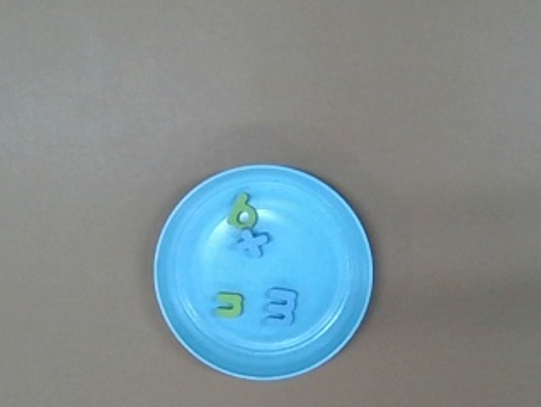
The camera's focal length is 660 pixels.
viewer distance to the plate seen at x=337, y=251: 61.3 cm
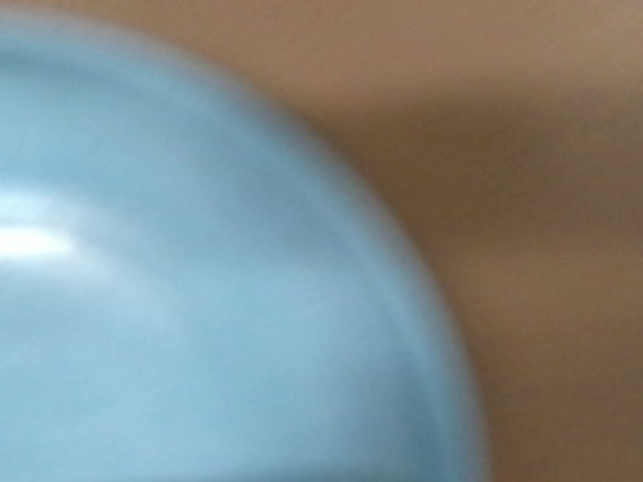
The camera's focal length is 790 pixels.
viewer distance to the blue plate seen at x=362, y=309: 16.1 cm
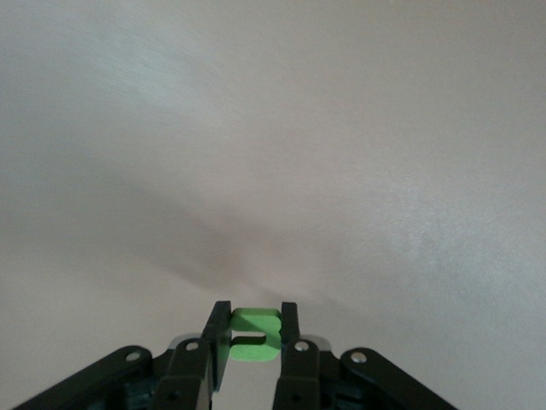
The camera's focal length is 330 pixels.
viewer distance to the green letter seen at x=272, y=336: 14.8 cm
